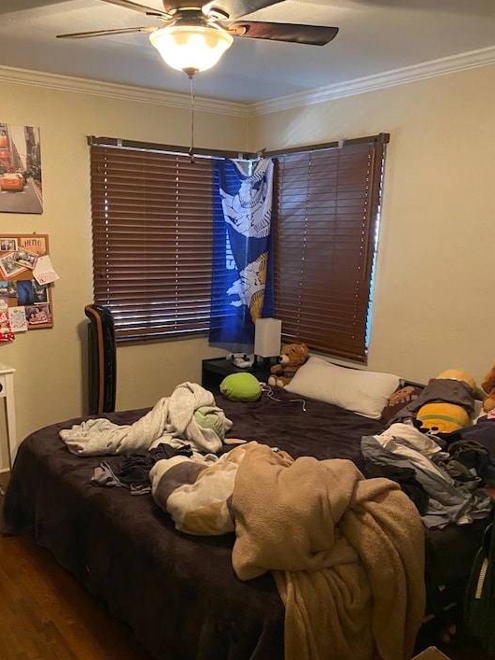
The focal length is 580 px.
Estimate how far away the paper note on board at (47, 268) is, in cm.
379.9
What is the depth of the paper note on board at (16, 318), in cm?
374.9
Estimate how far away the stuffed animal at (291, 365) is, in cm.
417.2
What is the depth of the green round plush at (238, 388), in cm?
370.7
